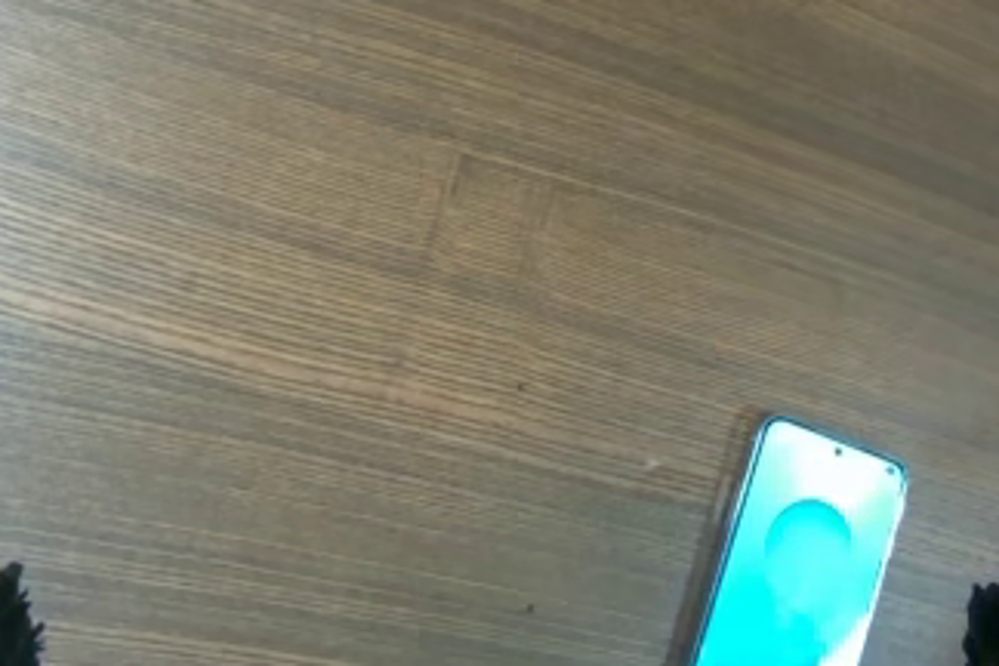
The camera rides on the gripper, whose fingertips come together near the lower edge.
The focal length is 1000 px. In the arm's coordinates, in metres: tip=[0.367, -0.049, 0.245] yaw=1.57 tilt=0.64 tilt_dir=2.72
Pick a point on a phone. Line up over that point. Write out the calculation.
Phone: pixel (815, 510)
Spot straight below the gripper: (294, 470)
Offset right in the picture ~ 0.200 m
Offset up in the picture ~ -0.018 m
Picture right, in the arm's axes = (cos(yaw), sin(yaw)) = (cos(1.57), sin(1.57)) = (0.001, 1.000)
Picture up, in the arm's axes = (-sin(yaw), cos(yaw)) = (-1.000, 0.001)
Move = offset right * picture right + offset up * picture up = 0.200 * (0.001, 1.000) + (-0.018) * (-1.000, 0.001) = (0.018, 0.200) m
Goal = tip + move = (0.367, -0.049) + (0.018, 0.200) = (0.385, 0.151) m
Length of the move = sqrt(0.018**2 + 0.200**2) = 0.201 m
Already lined up (within 0.02 m)? 0.201 >= 0.02, so no
